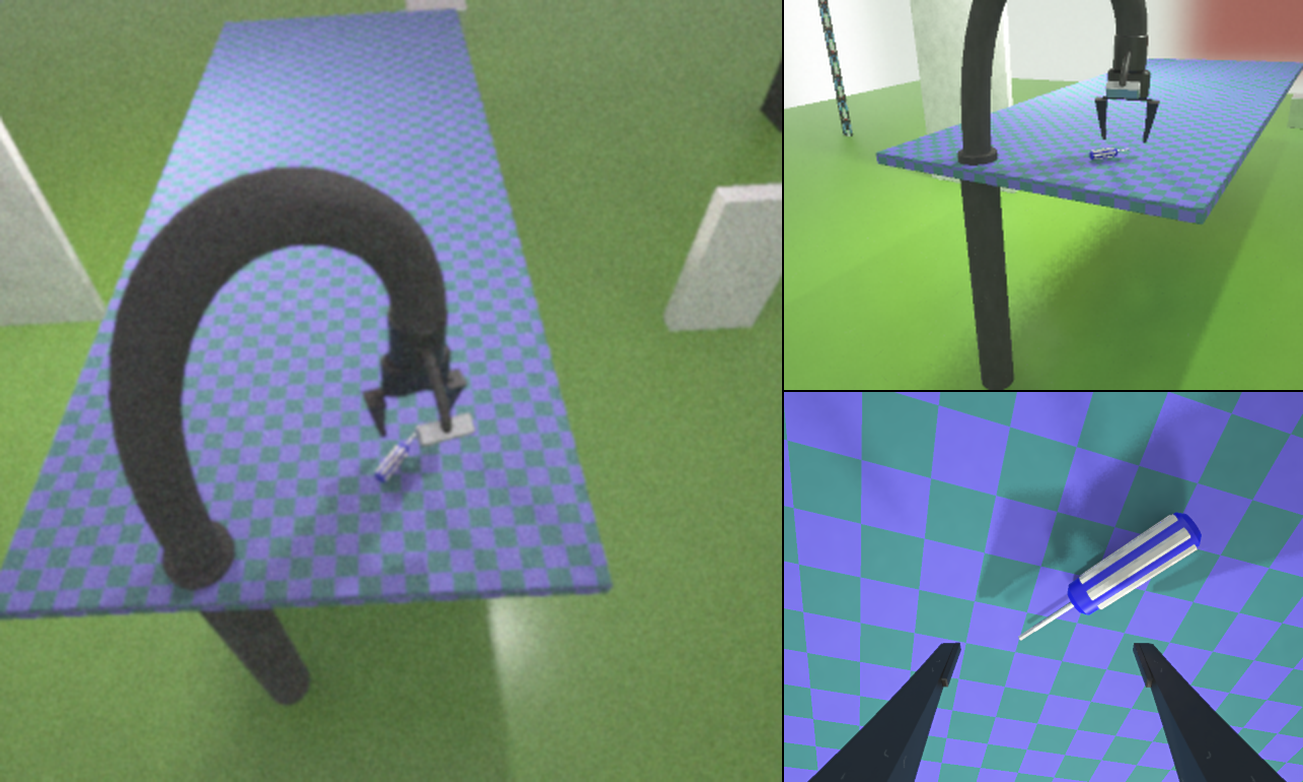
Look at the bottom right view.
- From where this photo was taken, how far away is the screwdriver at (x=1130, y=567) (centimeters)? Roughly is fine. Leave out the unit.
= 15
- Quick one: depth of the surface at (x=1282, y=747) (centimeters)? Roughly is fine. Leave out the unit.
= 25
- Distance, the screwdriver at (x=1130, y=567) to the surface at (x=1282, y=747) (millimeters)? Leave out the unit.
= 220
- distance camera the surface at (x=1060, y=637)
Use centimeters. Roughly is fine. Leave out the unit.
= 19
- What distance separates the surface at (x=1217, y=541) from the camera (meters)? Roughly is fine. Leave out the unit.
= 0.16
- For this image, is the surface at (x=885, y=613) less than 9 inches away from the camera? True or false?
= true
